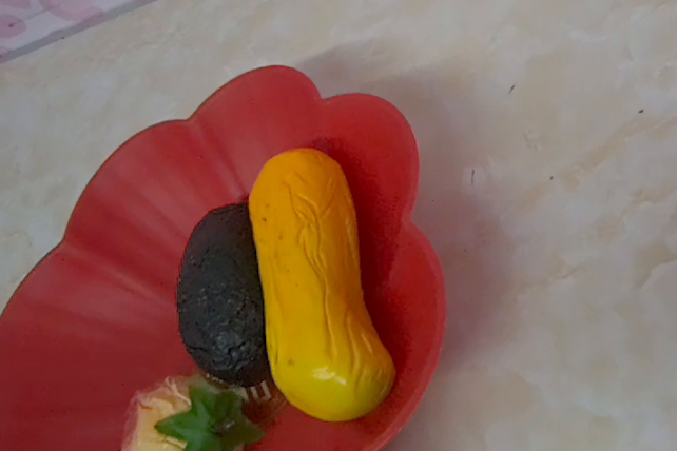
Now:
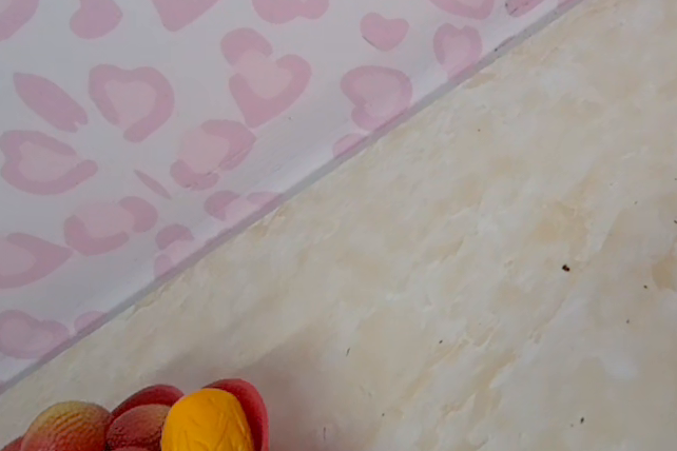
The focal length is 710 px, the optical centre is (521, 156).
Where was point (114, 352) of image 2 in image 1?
[225, 11]
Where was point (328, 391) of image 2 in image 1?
[482, 128]
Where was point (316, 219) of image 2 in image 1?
out of view
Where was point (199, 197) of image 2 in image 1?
out of view
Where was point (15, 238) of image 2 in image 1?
out of view
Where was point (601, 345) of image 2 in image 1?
out of view
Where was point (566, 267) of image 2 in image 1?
out of view
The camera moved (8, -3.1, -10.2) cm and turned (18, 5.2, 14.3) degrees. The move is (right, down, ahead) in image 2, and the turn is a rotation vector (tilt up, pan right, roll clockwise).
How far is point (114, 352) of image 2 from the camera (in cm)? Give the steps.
In image 1: (225, 11)
Lens distortion: small, but non-square pixels can throw off triangulation
Depth by eye ≈ 57.4 cm
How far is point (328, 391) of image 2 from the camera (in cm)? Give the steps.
In image 1: (482, 128)
Lens distortion: small, but non-square pixels can throw off triangulation
Depth by eye ≈ 44.3 cm
